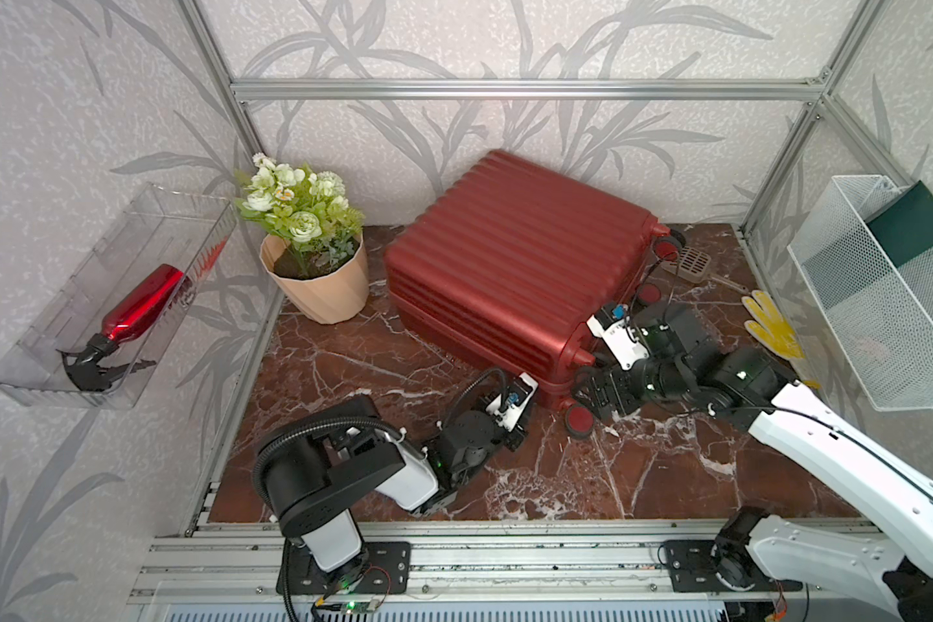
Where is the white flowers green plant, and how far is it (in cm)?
(321, 227), 87.2 cm
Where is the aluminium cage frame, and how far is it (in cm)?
(429, 557), 77.0 cm
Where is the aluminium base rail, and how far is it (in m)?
(450, 564), 0.761 m
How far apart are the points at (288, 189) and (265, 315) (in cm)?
41.5
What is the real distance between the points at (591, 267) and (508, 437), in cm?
31.8
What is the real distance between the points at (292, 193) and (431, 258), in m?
0.275
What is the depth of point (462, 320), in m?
0.826
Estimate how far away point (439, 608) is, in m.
0.722
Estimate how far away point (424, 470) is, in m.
0.617
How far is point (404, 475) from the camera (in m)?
0.570
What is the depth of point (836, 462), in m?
0.449
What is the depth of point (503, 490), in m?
0.828
